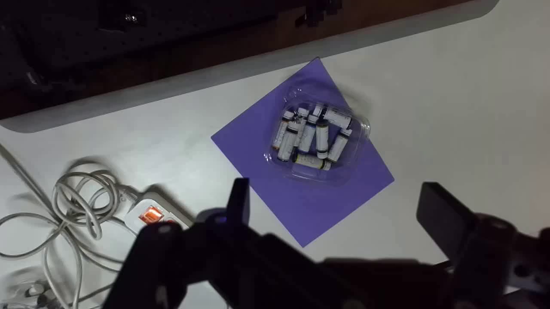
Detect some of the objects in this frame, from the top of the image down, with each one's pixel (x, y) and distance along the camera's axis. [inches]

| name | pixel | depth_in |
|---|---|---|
| small white vial | [303, 113] | 23.6 |
| small white vial | [332, 115] | 23.9 |
| small white vial | [287, 116] | 23.7 |
| small white vial | [322, 127] | 23.7 |
| small white vial | [309, 132] | 24.0 |
| small white vial | [341, 140] | 24.8 |
| small white vial | [285, 150] | 24.0 |
| small white vial | [309, 160] | 25.0 |
| clear plastic container | [337, 172] | 26.5 |
| coiled white cable | [67, 208] | 23.6 |
| white power strip | [152, 208] | 23.4 |
| purple square sheet | [307, 210] | 27.4 |

